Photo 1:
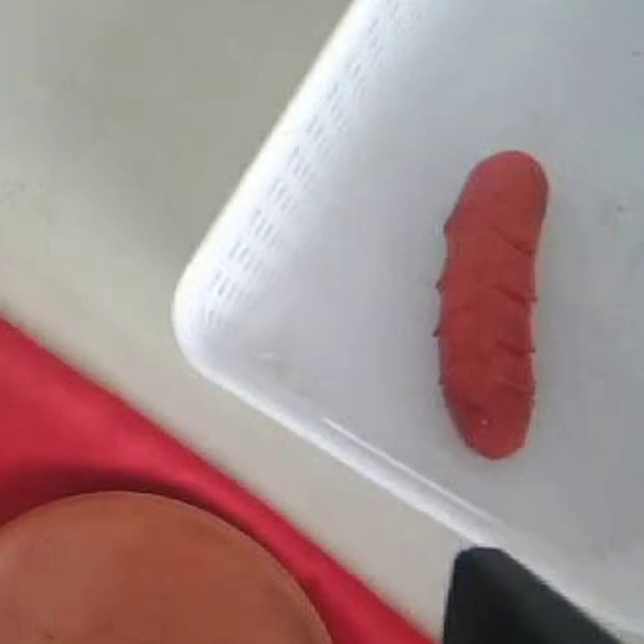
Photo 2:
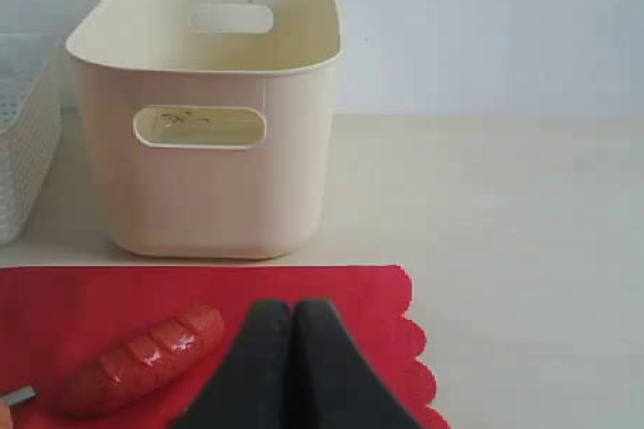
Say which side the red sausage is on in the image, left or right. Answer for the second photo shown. Left
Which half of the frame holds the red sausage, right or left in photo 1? Right
